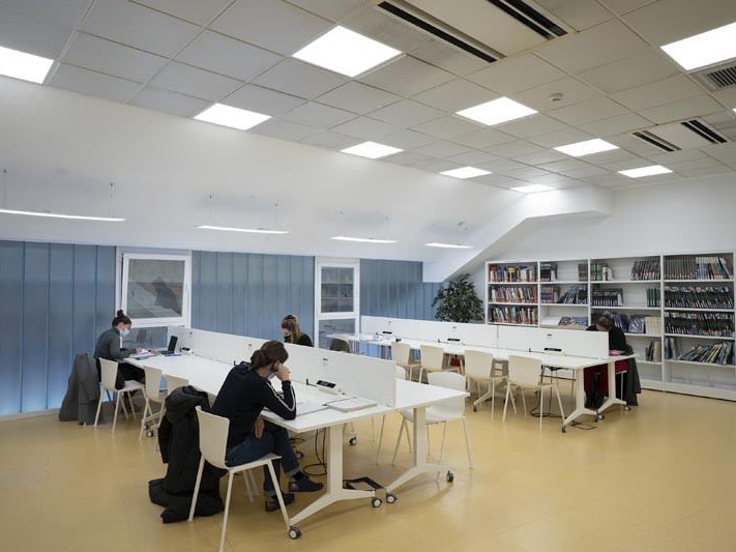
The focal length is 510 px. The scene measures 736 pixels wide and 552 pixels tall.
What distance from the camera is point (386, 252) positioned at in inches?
388

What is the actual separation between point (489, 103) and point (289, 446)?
3.35 meters

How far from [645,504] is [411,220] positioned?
5.66 m

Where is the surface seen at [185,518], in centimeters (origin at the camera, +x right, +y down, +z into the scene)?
(-125, 167, 356)

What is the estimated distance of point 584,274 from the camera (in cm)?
880

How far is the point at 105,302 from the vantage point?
279 inches

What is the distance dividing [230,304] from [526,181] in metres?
5.03

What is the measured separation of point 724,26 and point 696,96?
1300 millimetres

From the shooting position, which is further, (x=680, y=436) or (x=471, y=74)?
(x=680, y=436)

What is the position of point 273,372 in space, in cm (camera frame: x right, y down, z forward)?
(-68, 69, 370)

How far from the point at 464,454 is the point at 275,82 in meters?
3.75

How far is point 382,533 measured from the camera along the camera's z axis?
332 cm

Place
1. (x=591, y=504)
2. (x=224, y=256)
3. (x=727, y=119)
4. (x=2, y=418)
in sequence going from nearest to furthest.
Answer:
(x=591, y=504) < (x=727, y=119) < (x=2, y=418) < (x=224, y=256)

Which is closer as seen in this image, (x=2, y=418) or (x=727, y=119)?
(x=727, y=119)

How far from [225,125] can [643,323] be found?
269 inches

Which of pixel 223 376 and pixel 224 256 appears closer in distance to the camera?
pixel 223 376

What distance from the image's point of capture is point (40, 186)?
530 cm

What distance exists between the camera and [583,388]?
6169 mm

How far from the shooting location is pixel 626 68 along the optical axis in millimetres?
3793

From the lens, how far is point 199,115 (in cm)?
485

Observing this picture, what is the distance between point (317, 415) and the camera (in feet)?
11.9

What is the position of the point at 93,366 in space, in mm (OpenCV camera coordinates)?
(-3263, 1073, 6182)

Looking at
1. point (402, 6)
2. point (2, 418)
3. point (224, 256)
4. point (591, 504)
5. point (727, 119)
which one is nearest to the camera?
point (402, 6)
